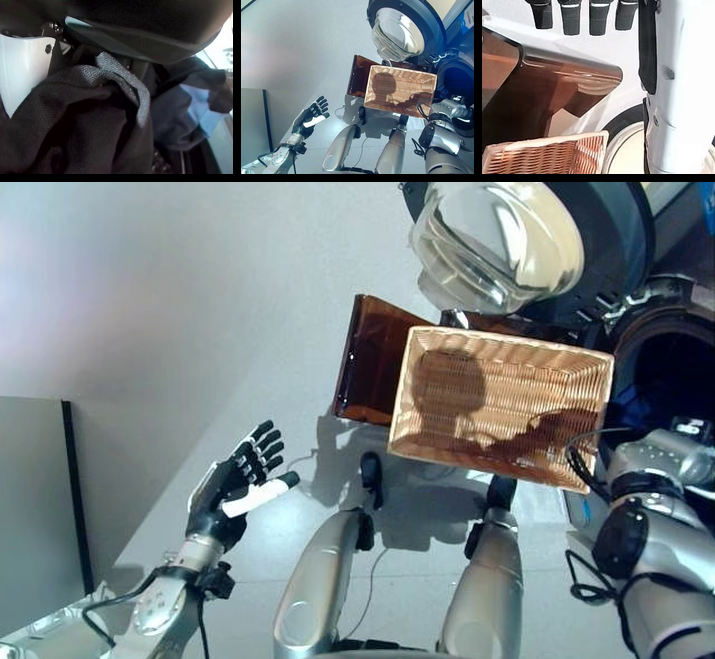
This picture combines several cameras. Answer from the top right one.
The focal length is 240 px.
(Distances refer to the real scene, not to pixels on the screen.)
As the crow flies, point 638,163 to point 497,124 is 30.4 centimeters.
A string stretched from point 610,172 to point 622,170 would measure 3.1 centimeters.
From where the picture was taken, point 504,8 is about 71.3 centimeters away.
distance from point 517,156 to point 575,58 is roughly 20.5 centimeters
